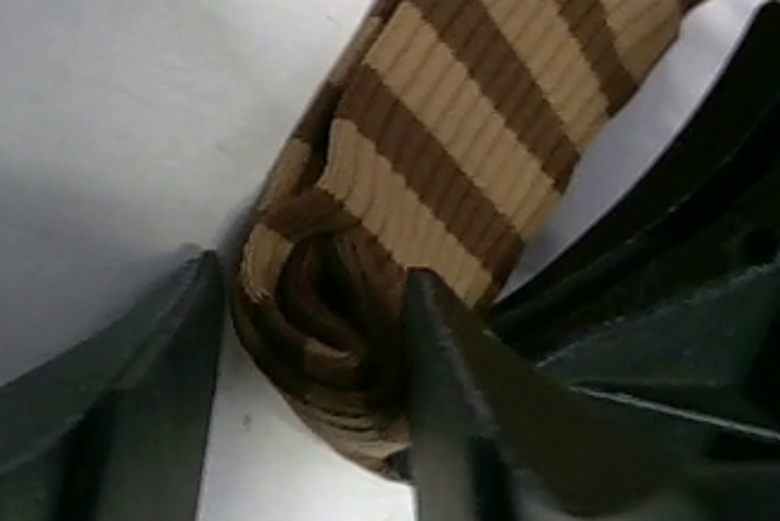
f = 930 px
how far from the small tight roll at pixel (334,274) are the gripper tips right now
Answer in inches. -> 0.4 in
